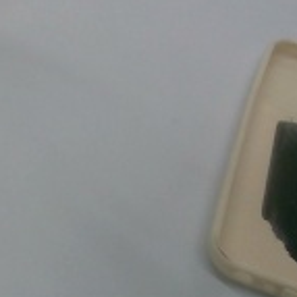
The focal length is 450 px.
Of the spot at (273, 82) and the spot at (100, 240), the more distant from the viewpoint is the spot at (273, 82).
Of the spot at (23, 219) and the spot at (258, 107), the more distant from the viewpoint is the spot at (258, 107).
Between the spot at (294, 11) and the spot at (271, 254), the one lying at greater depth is the spot at (294, 11).
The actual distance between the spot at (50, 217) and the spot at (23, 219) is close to 14 mm.
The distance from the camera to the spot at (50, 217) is 228 mm.
